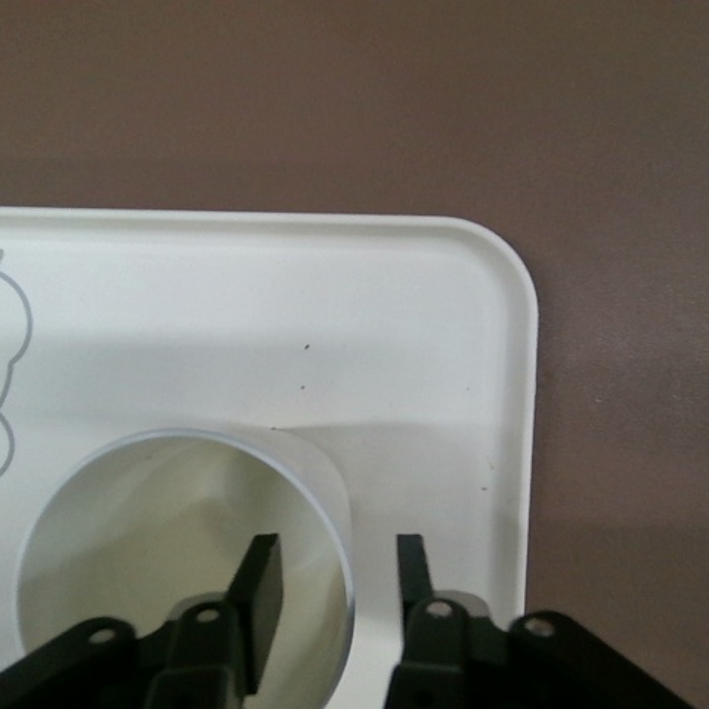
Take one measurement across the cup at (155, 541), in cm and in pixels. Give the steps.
True span ≈ 7.3 cm
Opposite edges: (43, 512), (352, 592)
Span in the image = √((352 − 43)² + (592 − 512)²) = 319 px
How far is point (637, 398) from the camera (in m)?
0.201
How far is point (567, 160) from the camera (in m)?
0.203
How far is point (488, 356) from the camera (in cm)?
20.0
